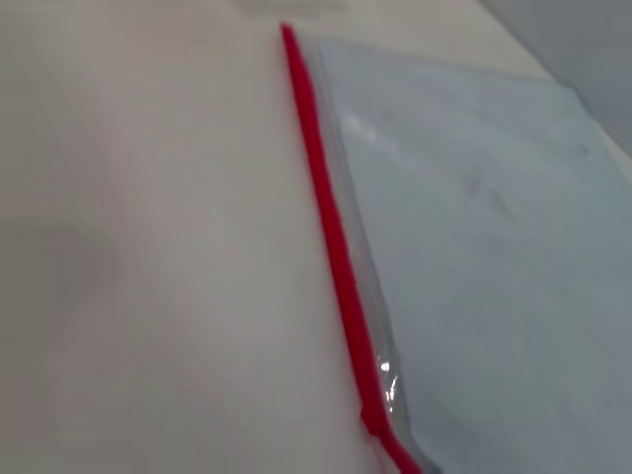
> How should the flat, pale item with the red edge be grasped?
Gently, by pinching its edge.
> If I'm looking through this camera, how far away is the zipper at x=331, y=232, in cm? Format: JSON
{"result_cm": 27.5}
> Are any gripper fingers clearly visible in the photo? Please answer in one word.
No
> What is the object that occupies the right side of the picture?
It is a flat, pale plastic bag or pouch with a red strip along its edge.
> Need to know the nearer one: the spot at pixel x=28, y=375 or the bag at x=484, y=227. Format: JSON
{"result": "spot at pixel x=28, y=375"}
> Find the distance between the spot at pixel x=330, y=336 and the camera. Give it in cm. Format: JSON
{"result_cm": 24.5}
